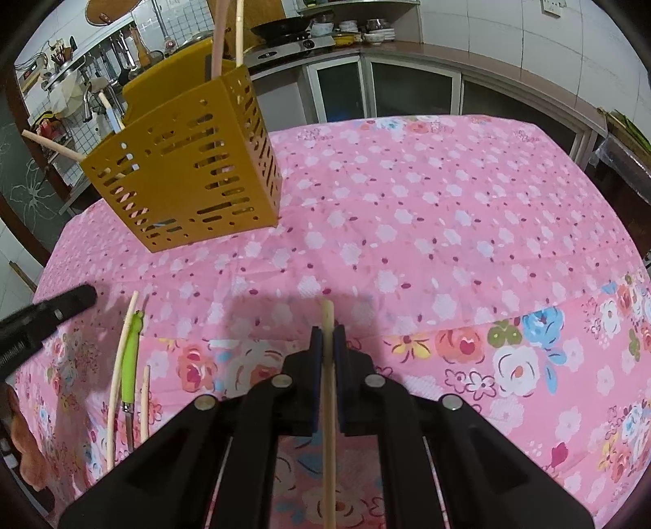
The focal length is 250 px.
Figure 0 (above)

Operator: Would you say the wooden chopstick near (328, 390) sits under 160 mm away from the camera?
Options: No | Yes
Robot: Yes
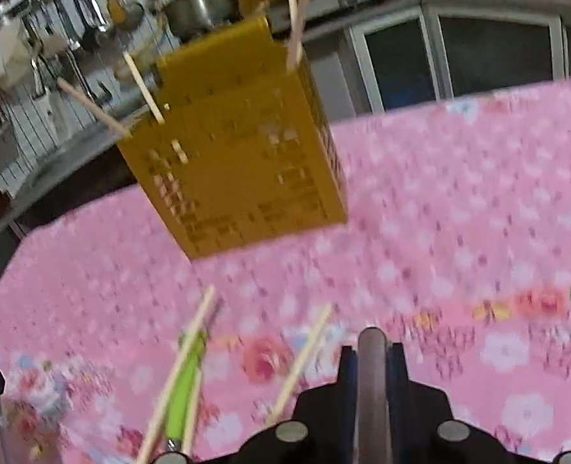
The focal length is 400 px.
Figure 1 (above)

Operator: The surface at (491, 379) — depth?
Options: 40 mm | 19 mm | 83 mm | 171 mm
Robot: 171 mm
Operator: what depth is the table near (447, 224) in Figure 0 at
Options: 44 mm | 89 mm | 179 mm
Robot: 179 mm
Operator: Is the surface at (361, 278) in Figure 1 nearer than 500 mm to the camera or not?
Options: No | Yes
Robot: Yes
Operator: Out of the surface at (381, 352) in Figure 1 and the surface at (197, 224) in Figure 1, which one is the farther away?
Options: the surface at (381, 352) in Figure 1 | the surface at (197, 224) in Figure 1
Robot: the surface at (197, 224) in Figure 1
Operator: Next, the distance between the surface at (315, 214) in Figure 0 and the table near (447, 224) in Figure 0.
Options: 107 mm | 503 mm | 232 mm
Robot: 107 mm
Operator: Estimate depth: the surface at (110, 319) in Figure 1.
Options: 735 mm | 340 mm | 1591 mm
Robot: 340 mm
